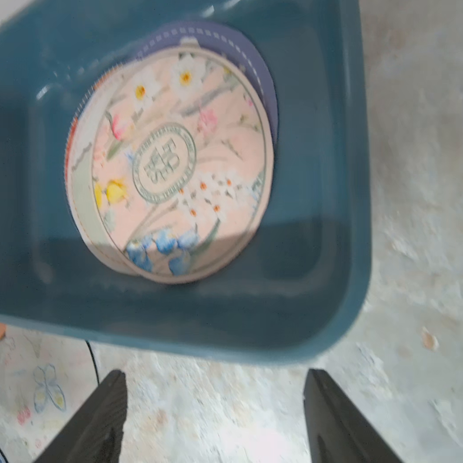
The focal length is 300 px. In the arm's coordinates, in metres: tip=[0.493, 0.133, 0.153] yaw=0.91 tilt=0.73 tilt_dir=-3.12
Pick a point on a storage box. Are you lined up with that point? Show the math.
Storage box: pixel (22, 187)
Spot straight below the gripper: (293, 315)
Offset right in the picture ≈ -0.306 m
Offset up in the picture ≈ 0.090 m
Picture right, in the arm's axes = (cos(yaw), sin(yaw)) = (cos(0.91), sin(0.91)) = (0.614, 0.790)
Picture up, in the arm's axes = (-sin(yaw), cos(yaw)) = (-0.790, 0.614)
Move = offset right · picture right + offset up · picture up = -0.306 · (0.614, 0.790) + 0.090 · (-0.790, 0.614) = (-0.259, -0.186) m
Goal = tip + move = (0.493, 0.133) + (-0.259, -0.186) = (0.234, -0.053) m
Distance to move = √((-0.259)² + (-0.186)²) = 0.319 m
Lined up (within 0.02 m)? 0.319 ≥ 0.02, so no
